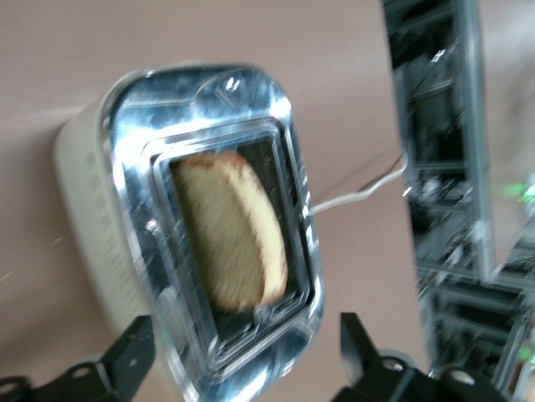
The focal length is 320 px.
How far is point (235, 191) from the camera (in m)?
0.184
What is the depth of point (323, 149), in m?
0.565
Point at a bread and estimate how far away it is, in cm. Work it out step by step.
Pixel: (235, 236)
Edges: (209, 152), (256, 305)
Apparent size = √((256 - 209)² + (305 - 152)²) = 160 px
Physical size ≈ 9.8 cm
Distance = focal length × physical size / apparent size = 320 × 9.8 / 160 = 19.6 cm
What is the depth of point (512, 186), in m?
1.440
